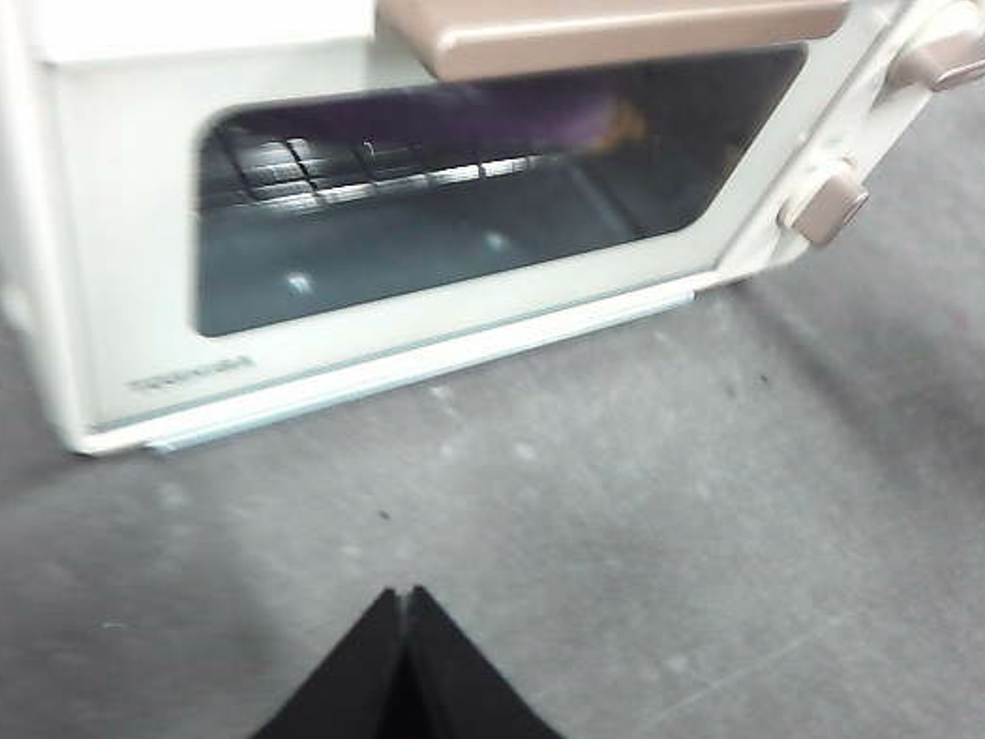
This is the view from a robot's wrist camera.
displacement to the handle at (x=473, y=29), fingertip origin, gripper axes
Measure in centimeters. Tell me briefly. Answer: About 1.4 cm to the right, 8.3 cm up and 9.8 cm forward.
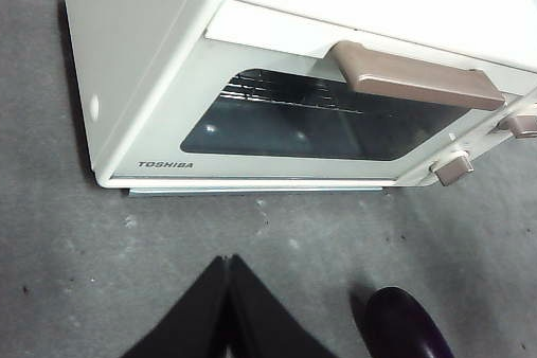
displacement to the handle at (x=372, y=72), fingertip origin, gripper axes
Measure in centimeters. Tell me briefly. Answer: About 7.2 cm to the right, 2.4 cm up and 13.8 cm forward.
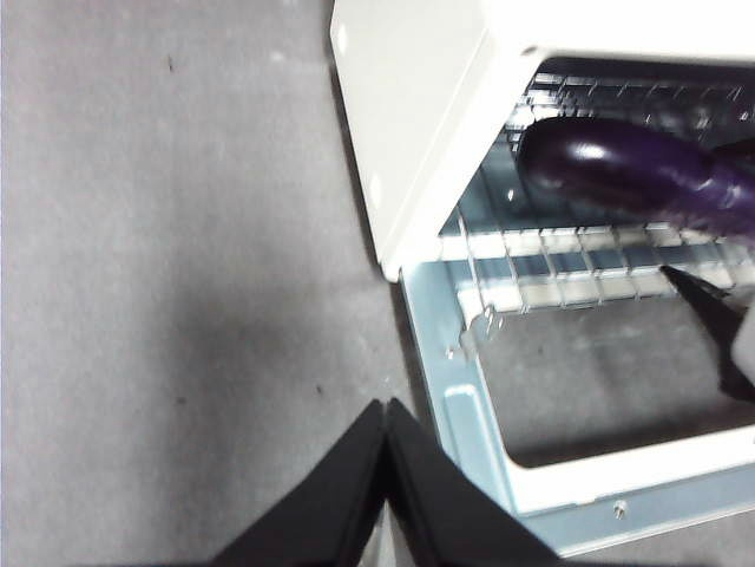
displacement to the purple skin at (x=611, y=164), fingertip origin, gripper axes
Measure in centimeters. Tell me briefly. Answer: About 10.0 cm to the right, 3.7 cm up and 13.9 cm forward.
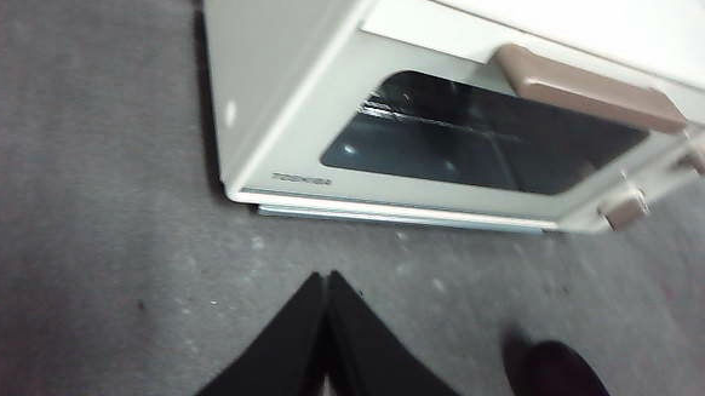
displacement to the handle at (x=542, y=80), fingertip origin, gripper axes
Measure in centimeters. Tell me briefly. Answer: About 9.8 cm to the right, 1.4 cm up and 14.6 cm forward.
